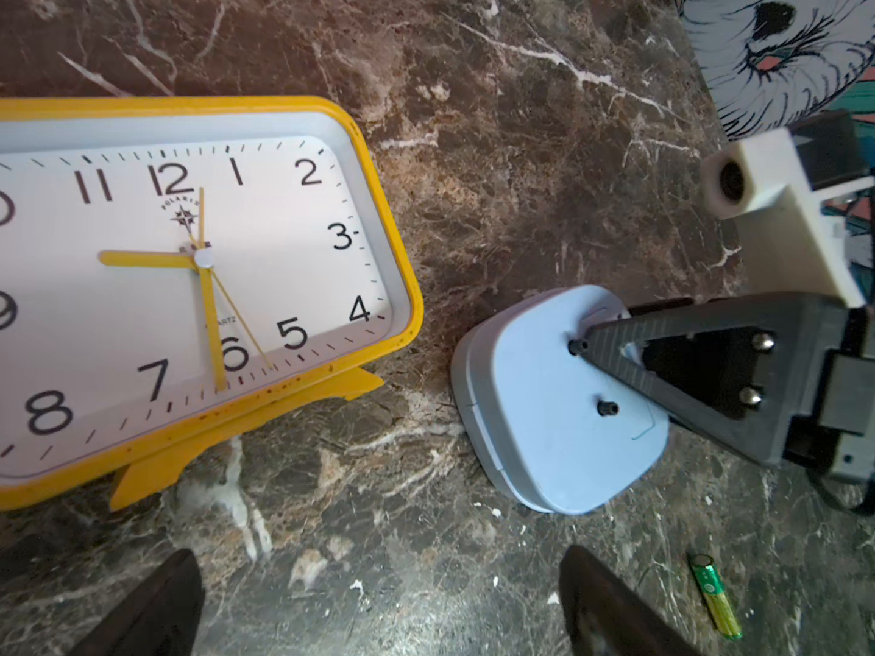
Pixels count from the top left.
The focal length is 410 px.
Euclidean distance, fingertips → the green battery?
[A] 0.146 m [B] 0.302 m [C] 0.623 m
B
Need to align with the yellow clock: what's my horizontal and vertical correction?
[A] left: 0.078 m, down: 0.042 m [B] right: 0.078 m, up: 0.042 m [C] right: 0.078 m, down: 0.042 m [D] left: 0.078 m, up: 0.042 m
D
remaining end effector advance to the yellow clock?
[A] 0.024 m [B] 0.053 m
B
